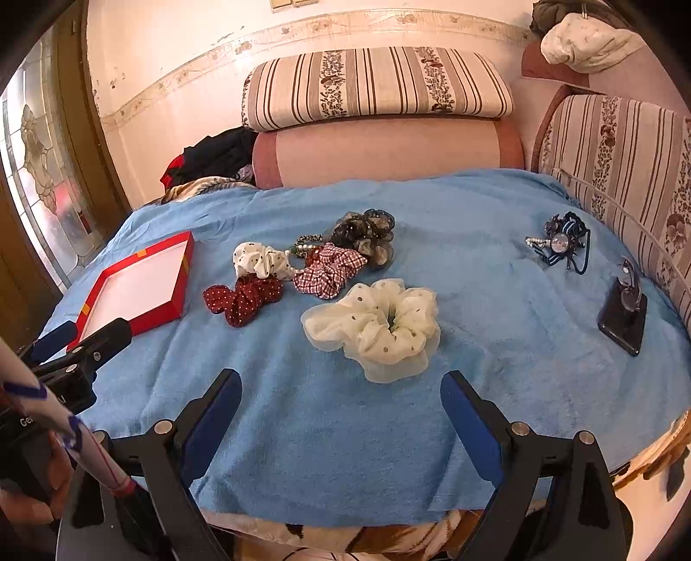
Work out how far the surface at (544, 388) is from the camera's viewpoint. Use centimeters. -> 17.9
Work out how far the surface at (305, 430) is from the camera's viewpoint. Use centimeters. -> 20.2
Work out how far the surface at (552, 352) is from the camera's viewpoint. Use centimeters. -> 20.1
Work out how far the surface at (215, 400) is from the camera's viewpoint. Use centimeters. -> 8.3
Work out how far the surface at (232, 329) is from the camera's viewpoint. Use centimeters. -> 30.3
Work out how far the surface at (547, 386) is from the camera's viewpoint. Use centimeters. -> 17.8
